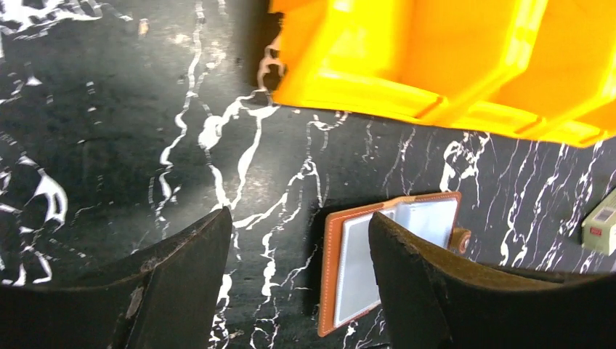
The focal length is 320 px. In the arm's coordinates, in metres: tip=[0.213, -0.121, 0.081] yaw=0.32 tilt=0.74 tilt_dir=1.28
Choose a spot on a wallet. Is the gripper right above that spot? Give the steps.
Wallet: pixel (424, 214)
Going straight down, the gripper lands at: (251, 178)
Offset right in the image: about 0.152 m
Offset up in the image: about -0.051 m
Image right, in the arm's axes = (cos(yaw), sin(yaw)) = (cos(0.32), sin(0.32)) = (0.949, 0.315)
Image up, in the arm's axes = (-sin(yaw), cos(yaw)) = (-0.315, 0.949)
Move = offset right * image right + offset up * image up = 0.152 * (0.949, 0.315) + (-0.051) * (-0.315, 0.949) = (0.160, -0.001) m
Goal = tip + move = (0.213, -0.121) + (0.160, -0.001) = (0.373, -0.122) m
Distance to move = sqrt(0.160^2 + (-0.001)^2) = 0.160 m
Lined up (within 0.02 m)? 0.160 >= 0.02, so no
